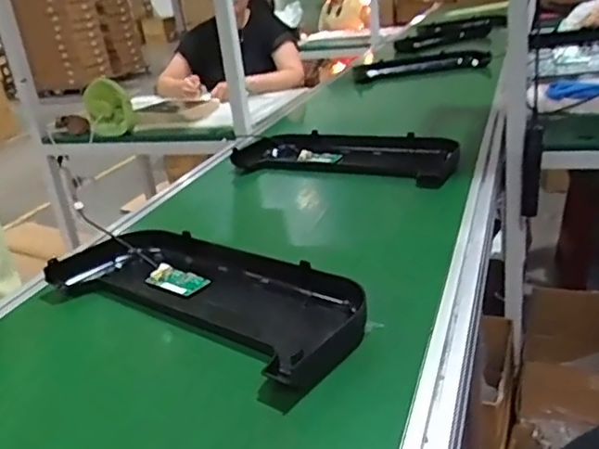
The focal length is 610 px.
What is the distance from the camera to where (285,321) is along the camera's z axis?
30.96 inches

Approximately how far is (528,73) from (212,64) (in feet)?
4.05

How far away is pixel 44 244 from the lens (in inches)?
104.16

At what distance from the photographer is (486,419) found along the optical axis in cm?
120.6

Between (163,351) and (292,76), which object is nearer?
(163,351)

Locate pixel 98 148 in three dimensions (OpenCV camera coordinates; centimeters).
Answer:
(-66.0, -24.9, 199.7)

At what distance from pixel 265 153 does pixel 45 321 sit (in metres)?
0.70

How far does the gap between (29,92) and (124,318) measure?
1.49 metres

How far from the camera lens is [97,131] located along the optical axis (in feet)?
6.34

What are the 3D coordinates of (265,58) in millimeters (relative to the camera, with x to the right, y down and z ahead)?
(-125, -612, 2243)

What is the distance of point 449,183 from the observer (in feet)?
3.79

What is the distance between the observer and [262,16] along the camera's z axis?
2.34 metres

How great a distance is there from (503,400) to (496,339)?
0.885 feet

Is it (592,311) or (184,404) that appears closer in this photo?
(184,404)

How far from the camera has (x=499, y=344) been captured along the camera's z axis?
1.50m

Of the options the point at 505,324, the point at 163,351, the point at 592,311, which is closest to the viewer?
the point at 163,351

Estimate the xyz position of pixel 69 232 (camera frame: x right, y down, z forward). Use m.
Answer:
(-0.834, 0.029, 2.197)

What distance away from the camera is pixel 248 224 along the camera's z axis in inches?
46.79

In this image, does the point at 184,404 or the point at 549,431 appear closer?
the point at 184,404

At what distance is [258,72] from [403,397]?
1687mm

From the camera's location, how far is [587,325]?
1.73 m

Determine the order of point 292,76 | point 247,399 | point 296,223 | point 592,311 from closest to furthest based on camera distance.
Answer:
point 247,399, point 296,223, point 592,311, point 292,76

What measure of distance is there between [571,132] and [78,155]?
5.018 feet
